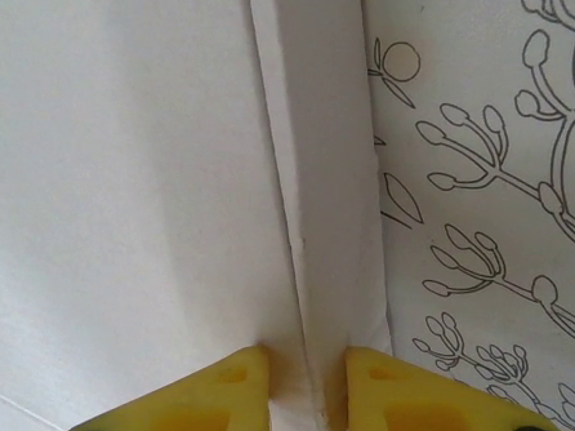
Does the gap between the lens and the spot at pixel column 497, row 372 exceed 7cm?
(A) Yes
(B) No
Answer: A
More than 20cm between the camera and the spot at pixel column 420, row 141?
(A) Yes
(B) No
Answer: B
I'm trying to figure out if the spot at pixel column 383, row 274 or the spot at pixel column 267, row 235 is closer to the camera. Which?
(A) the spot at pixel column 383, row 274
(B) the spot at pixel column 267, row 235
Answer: B
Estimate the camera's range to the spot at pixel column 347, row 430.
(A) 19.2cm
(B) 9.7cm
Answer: B
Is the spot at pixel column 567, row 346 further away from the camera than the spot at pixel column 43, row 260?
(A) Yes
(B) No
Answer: B
